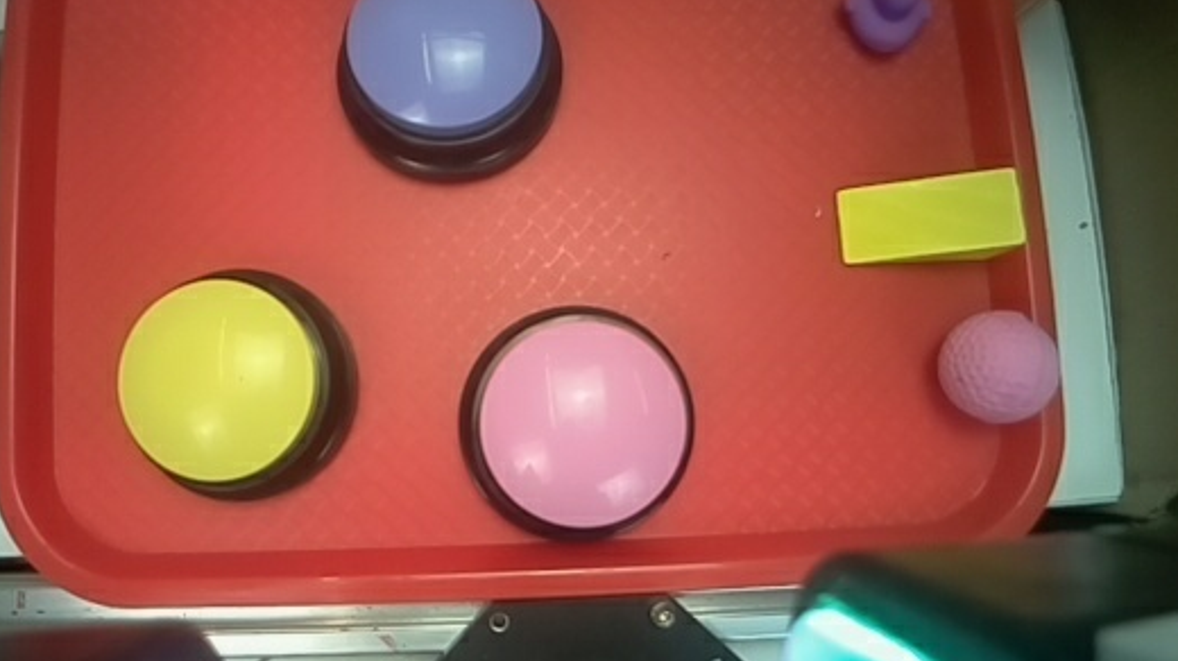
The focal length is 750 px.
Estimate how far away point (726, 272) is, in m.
0.300
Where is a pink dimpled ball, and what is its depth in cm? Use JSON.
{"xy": [995, 367], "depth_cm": 27.0}
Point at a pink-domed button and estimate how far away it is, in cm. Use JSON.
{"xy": [578, 419], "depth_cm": 26.4}
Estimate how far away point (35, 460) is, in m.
0.282
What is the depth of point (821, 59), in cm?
30.7
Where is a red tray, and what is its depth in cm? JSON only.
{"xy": [744, 121], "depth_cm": 30.4}
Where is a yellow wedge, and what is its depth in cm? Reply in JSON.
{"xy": [932, 216], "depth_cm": 28.6}
